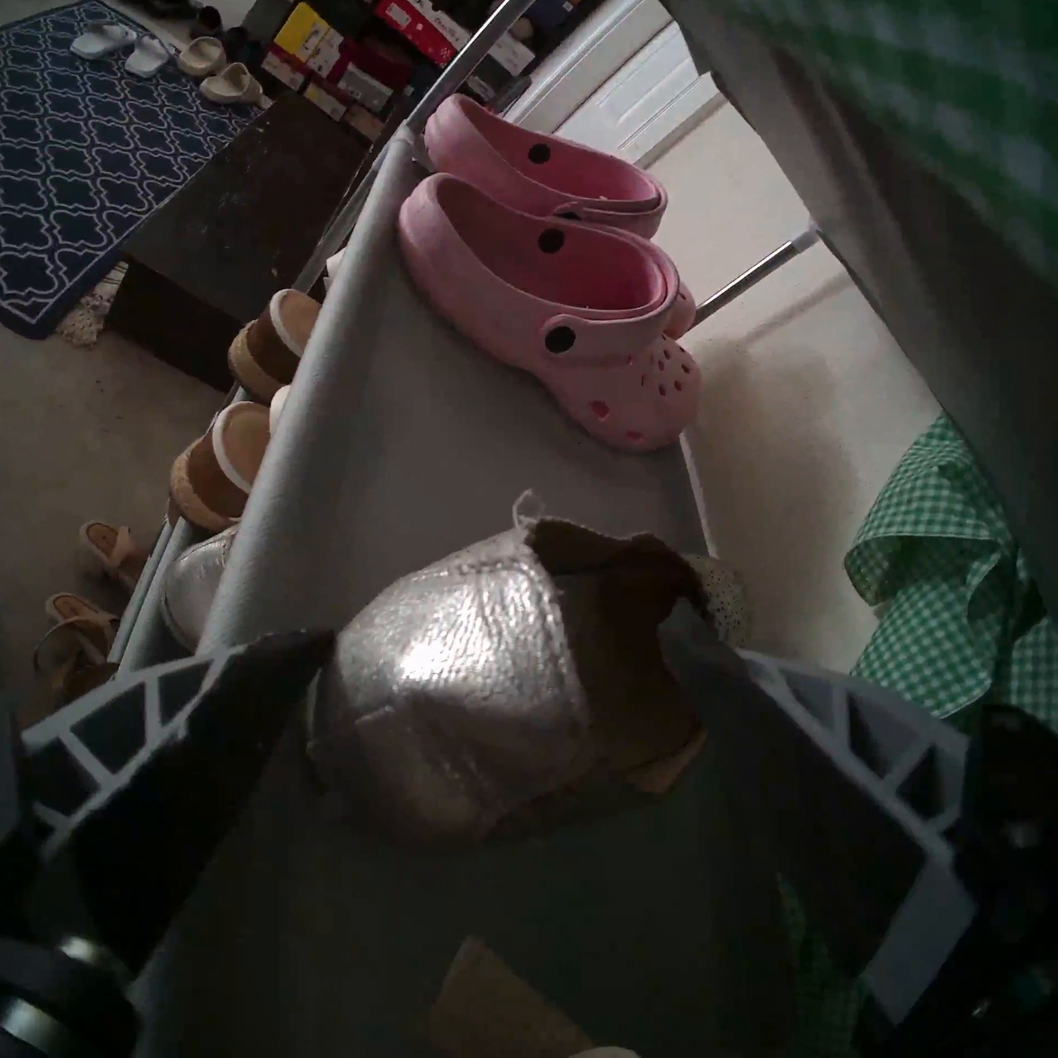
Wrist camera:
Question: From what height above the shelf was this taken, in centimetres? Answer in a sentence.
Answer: It's 12.5 cm up.

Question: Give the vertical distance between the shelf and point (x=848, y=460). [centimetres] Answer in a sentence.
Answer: Its height is 12.2 cm.

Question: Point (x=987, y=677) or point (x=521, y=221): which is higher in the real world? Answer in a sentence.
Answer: It's point (x=987, y=677).

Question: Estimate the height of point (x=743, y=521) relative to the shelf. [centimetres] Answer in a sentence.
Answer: Its height is 4.6 cm.

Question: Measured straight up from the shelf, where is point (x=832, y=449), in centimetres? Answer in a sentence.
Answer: It's 11.6 cm up.

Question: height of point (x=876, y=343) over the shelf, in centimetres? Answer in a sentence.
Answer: Its height is 17.4 cm.

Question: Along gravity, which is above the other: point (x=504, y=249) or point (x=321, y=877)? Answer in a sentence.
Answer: It's point (x=504, y=249).

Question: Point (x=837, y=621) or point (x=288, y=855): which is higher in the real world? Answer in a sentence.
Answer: It's point (x=837, y=621).

